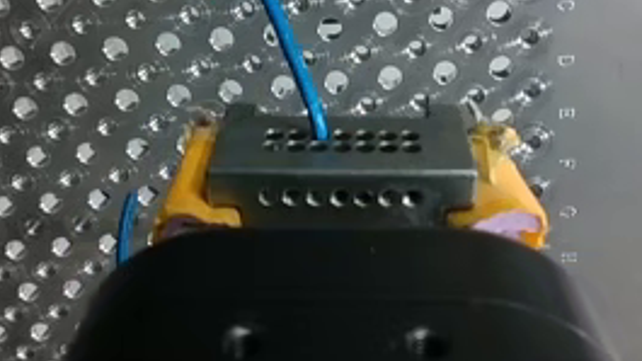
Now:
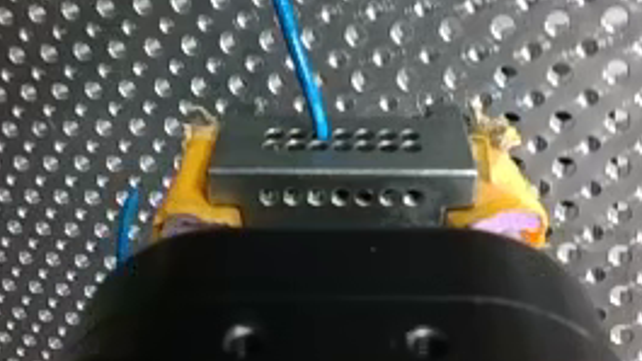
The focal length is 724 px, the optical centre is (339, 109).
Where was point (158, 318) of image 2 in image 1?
on the gripper
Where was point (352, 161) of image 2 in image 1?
moved
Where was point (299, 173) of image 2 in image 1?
moved
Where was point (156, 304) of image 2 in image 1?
on the gripper
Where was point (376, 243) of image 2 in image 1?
on the gripper
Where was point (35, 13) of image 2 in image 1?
out of view
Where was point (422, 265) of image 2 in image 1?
on the gripper
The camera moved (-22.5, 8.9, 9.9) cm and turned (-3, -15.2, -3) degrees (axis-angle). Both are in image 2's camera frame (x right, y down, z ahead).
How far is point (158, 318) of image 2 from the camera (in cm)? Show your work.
In image 1: it moves with the camera, so can't triangulate
Estimated depth: about 7.5 cm
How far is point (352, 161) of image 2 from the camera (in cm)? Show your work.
In image 1: it moved, so can't triangulate
Estimated depth: about 11.8 cm
